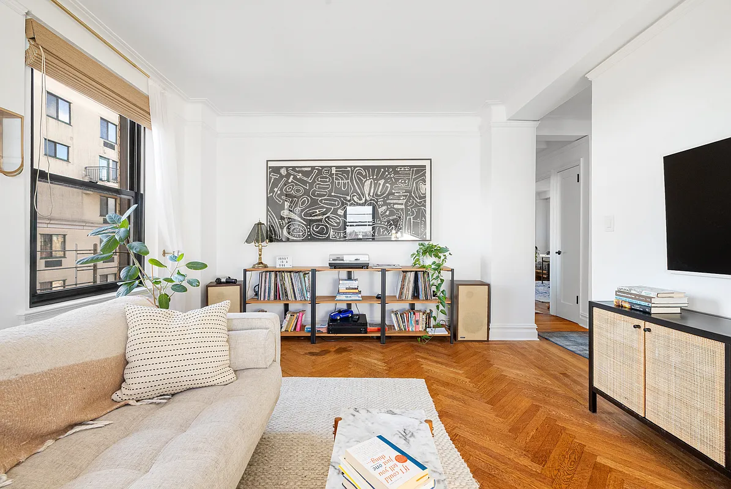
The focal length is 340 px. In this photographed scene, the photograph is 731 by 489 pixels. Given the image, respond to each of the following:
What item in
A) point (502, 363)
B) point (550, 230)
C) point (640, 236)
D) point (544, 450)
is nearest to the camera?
point (544, 450)

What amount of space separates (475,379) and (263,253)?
8.63 ft

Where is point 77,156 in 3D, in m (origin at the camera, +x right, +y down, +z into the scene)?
(-2.07, -0.63, 2.42)

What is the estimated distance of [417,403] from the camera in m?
2.21

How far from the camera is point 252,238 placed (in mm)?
3697

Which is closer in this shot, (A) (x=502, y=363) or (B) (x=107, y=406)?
(B) (x=107, y=406)

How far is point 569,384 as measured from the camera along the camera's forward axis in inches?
101

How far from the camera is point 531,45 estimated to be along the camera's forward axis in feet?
8.48

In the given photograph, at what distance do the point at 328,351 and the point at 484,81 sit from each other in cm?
298

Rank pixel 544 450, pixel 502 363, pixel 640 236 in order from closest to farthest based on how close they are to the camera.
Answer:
pixel 544 450 → pixel 640 236 → pixel 502 363

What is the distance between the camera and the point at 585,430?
6.38 ft

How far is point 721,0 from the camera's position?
1.72 metres

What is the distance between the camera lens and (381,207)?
13.0 ft

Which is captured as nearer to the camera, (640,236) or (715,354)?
(715,354)

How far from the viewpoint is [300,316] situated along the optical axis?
12.0 ft

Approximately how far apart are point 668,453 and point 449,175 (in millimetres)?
2999

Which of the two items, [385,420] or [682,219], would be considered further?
[682,219]

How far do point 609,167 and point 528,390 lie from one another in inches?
67.6

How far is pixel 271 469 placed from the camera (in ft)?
5.13

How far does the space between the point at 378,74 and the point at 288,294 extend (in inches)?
92.9

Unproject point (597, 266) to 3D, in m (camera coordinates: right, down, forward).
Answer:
(1.75, 0.17, 2.54)

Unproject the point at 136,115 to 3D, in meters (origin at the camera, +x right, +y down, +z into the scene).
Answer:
(-1.94, -1.09, 2.86)

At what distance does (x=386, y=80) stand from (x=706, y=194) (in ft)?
8.02
